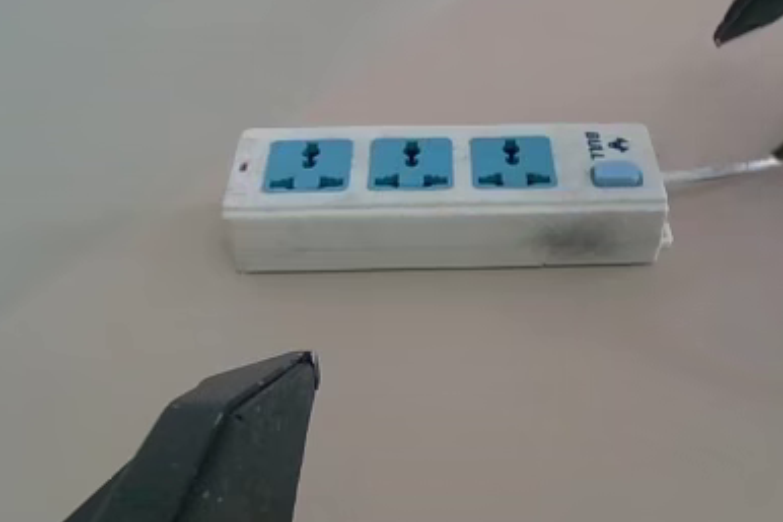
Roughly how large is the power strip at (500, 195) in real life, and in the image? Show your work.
True size ≈ 17.1 cm
Edges: (223, 201), (663, 192)
Size in the image = √((663 − 223)² + (201 − 192)²) = 440 px
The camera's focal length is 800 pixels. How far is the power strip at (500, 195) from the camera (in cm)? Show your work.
Depth = focal length × true size ÷ size in the image = 800 × 17.1 ÷ 440 = 31.1 cm
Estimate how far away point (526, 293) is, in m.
0.318
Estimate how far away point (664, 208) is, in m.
0.315
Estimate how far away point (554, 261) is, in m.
0.327
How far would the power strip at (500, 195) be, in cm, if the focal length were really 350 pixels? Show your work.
Depth = focal length × true size ÷ size in the image = 350 × 17.1 ÷ 440 = 13.6 cm
